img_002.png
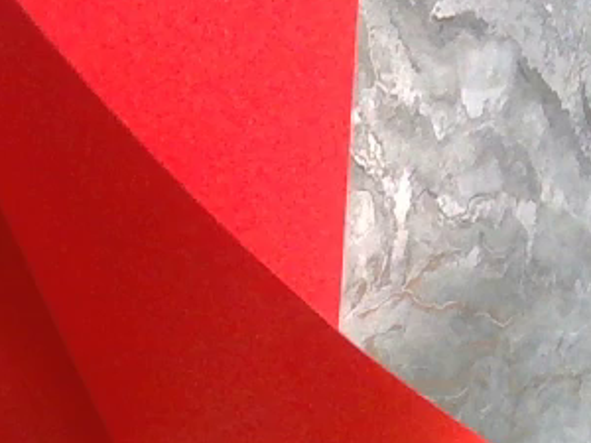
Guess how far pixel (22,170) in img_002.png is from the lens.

2.9 inches

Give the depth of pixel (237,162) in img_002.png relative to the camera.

4.1 inches

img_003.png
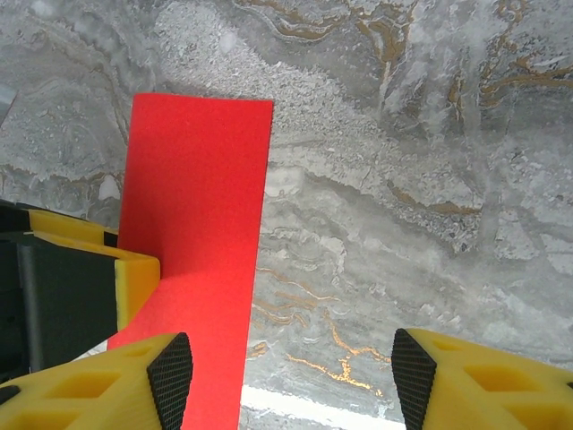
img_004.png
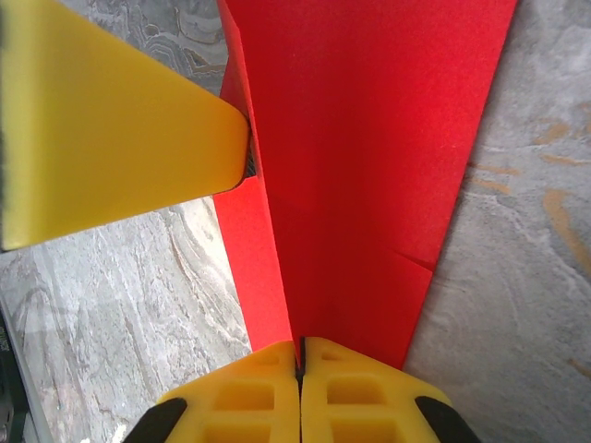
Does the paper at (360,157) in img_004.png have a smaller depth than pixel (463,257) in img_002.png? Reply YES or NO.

YES

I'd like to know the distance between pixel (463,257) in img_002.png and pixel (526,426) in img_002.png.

3.1 inches

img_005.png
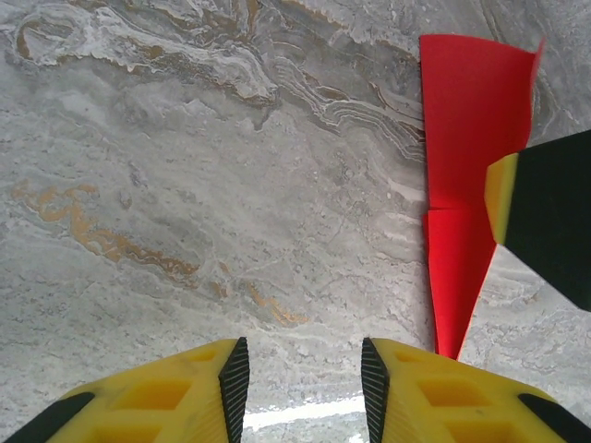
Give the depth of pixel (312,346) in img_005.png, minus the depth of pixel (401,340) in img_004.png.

3.2 inches

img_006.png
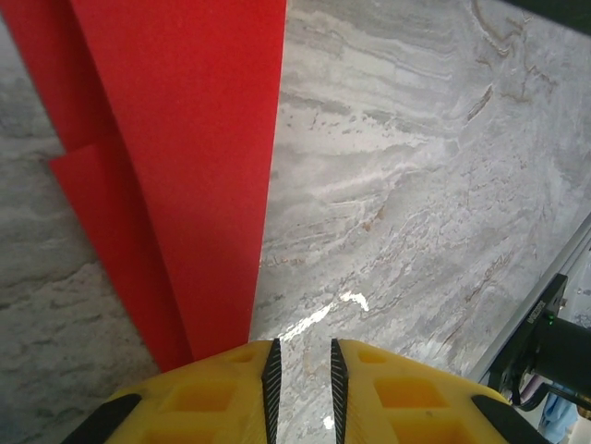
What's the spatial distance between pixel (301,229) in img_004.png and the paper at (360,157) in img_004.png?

1.0 inches

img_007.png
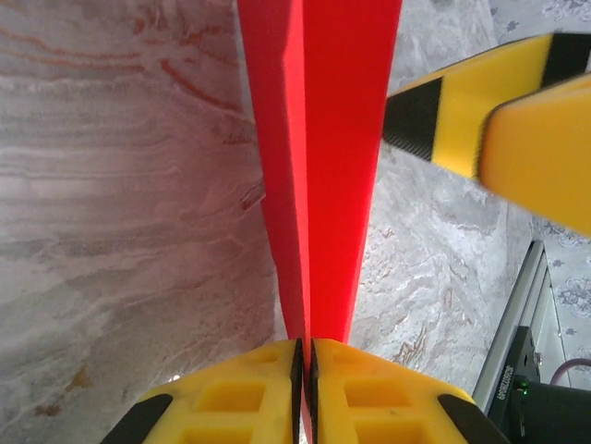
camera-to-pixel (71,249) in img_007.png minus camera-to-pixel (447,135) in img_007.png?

-1.7 inches

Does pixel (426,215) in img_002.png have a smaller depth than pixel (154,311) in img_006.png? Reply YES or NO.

NO

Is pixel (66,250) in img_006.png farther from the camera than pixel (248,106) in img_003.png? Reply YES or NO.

NO

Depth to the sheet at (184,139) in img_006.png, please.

2.7 inches

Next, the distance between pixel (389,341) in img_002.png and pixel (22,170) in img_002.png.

3.7 inches

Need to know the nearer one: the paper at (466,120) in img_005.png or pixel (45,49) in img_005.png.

Pixel (45,49) in img_005.png

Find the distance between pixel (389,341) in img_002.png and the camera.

5.9 inches

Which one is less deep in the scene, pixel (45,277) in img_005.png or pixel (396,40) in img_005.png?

Pixel (45,277) in img_005.png

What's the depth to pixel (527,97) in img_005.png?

8.6 inches

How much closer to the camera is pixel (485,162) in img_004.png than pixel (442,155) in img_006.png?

2.9 inches

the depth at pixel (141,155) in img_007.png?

3.9 inches

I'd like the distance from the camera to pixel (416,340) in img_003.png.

3.2 inches

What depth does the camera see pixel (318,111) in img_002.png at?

4.6 inches

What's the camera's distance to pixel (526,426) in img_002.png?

8.7 inches

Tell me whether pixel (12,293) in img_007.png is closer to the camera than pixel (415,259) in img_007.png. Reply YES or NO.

YES

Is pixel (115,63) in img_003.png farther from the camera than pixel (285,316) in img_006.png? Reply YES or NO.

YES

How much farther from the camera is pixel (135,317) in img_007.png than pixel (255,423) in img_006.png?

1.4 inches

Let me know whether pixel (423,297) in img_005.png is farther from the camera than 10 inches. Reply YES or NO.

NO

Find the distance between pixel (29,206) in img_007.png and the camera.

3.1 inches

